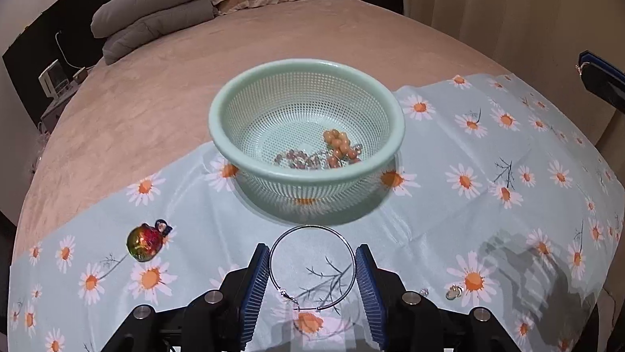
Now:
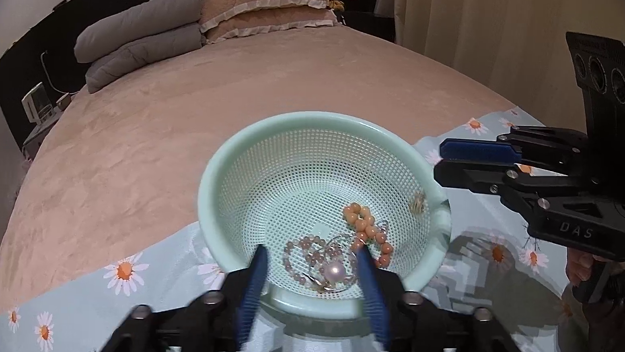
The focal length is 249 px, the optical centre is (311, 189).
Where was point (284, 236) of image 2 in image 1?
[275, 151]
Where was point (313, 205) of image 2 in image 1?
[301, 131]
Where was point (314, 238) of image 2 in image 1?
[299, 152]
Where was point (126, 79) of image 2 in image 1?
[142, 49]
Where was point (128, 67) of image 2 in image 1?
[144, 39]
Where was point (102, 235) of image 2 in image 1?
[127, 165]
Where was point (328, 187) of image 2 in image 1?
[315, 118]
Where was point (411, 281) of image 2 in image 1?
[360, 164]
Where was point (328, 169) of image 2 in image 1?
[316, 105]
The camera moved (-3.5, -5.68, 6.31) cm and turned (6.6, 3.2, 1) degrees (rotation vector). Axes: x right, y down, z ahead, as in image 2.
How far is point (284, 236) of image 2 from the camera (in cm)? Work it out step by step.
Match in image 1: (275, 151)
Lens distortion: small
Without the rotation = (275, 151) rotated by (-6.6, -3.2, -1) degrees = (261, 181)
Shift in y = 181 - 236 = -55 px
Pixels from centre = 181 - 189 = -8 px
Depth = (focal length · move down - pixels from centre · move ahead) / shift = (249 · (-5.68) - (-8) · 6.31) / (-55) = (-1414.32 - (-50.48)) / (-55) = -1363.84 / (-55) = 24.8 cm
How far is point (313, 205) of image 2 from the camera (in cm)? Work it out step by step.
Match in image 1: (301, 131)
Lens distortion: small
Without the rotation = (301, 131) rotated by (-6.6, -3.2, -1) degrees = (287, 161)
Shift in y = 161 - 205 = -44 px
Pixels from centre = 161 - 189 = -28 px
Depth = (focal length · move down - pixels from centre · move ahead) / shift = (249 · (-5.68) - (-28) · 6.31) / (-44) = (-1414.32 - (-176.68)) / (-44) = -1237.64 / (-44) = 28.1 cm
